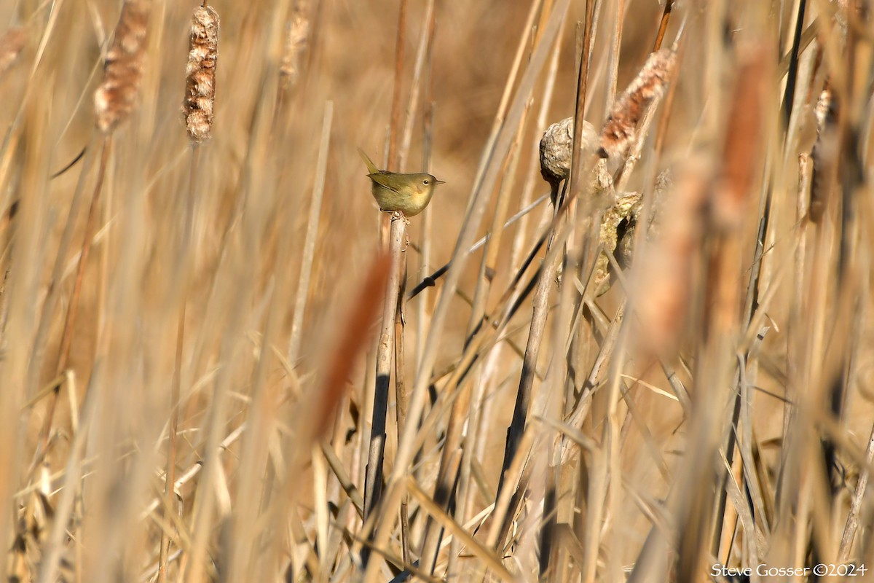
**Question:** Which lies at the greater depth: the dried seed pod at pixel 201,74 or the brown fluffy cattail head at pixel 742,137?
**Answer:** The dried seed pod is more distant.

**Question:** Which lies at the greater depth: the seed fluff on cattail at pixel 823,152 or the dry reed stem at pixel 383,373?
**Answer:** The dry reed stem is more distant.

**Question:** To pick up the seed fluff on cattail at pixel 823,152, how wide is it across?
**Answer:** Best guess: 0.03 m.

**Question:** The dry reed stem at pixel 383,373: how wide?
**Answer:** About 0.02 m across.

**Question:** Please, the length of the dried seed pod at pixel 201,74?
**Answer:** Around 0.16 m long.

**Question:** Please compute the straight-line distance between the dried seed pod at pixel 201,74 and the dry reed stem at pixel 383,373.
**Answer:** roughly 0.47 m

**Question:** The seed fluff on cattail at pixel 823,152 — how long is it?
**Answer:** About 0.16 m.

